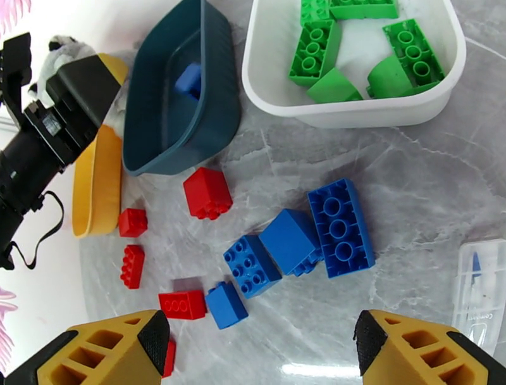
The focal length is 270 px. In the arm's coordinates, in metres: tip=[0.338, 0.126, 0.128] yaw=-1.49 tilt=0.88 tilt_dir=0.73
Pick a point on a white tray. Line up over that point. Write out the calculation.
White tray: pixel (354, 111)
Spot straight below the gripper: (357, 281)
Error right in the picture ≈ 0.024 m
Error up in the picture ≈ 0.101 m
Picture right, in the arm's axes = (cos(yaw), sin(yaw)) = (cos(-1.49), sin(-1.49)) = (0.081, -0.997)
Picture up, in the arm's axes = (-sin(yaw), cos(yaw)) = (0.997, 0.081)
Move = error right × picture right + error up × picture up = 0.024 × (0.081, -0.997) + 0.101 × (0.997, 0.081) = (0.103, -0.016) m
Goal = tip + move = (0.338, 0.126) + (0.103, -0.016) = (0.441, 0.110) m
Length of the move = √(0.103² + (-0.016)²) = 0.104 m
Lined up before moving (within 0.02 m)? 0.104 ≥ 0.02, so no
